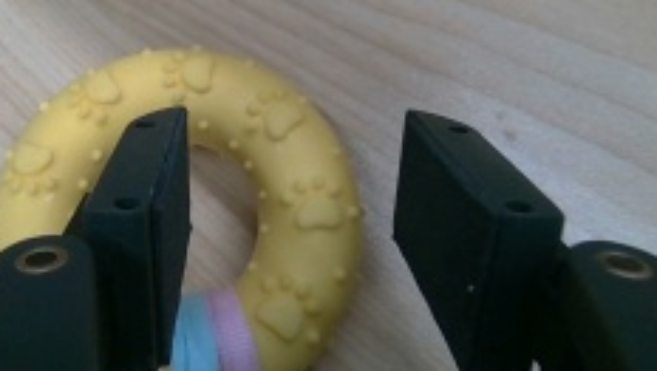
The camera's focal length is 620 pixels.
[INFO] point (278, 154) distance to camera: 109 millimetres
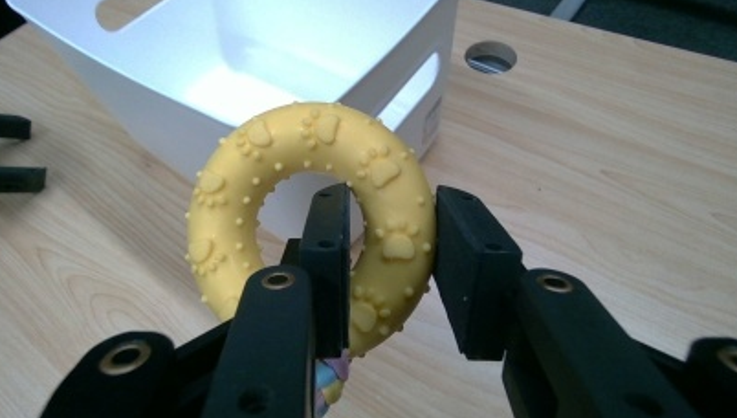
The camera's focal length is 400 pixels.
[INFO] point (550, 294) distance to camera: 68 millimetres
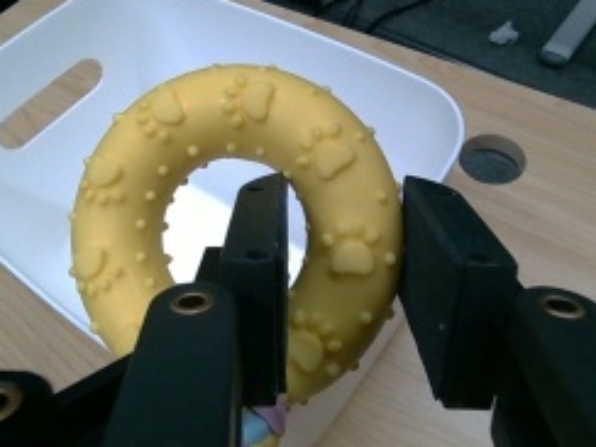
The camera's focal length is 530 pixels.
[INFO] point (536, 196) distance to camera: 379 millimetres
